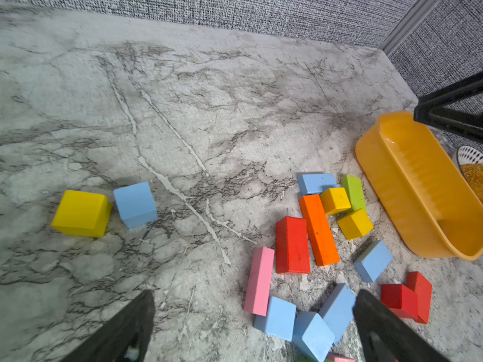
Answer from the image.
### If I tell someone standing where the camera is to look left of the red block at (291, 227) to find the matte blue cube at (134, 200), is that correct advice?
yes

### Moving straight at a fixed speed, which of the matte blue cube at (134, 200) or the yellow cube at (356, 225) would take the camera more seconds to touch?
the yellow cube

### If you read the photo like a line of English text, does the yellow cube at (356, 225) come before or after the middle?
after

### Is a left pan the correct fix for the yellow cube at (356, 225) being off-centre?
no

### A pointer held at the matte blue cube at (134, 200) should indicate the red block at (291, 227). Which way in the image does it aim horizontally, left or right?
right

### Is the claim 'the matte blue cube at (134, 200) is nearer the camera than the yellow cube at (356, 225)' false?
no

